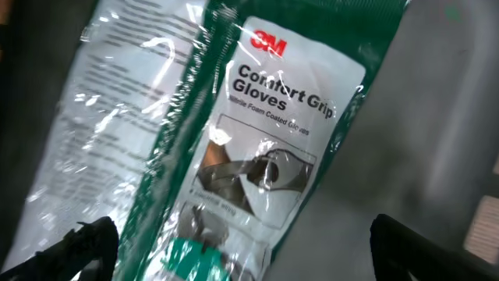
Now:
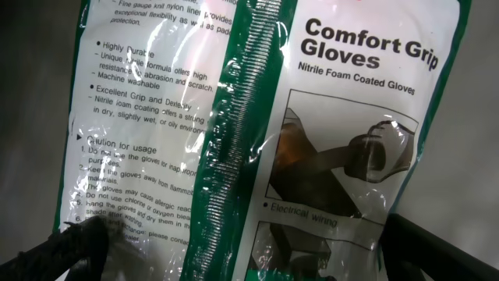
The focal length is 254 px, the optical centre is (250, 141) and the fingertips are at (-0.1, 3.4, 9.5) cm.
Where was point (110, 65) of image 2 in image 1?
[95, 73]
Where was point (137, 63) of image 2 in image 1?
[115, 75]
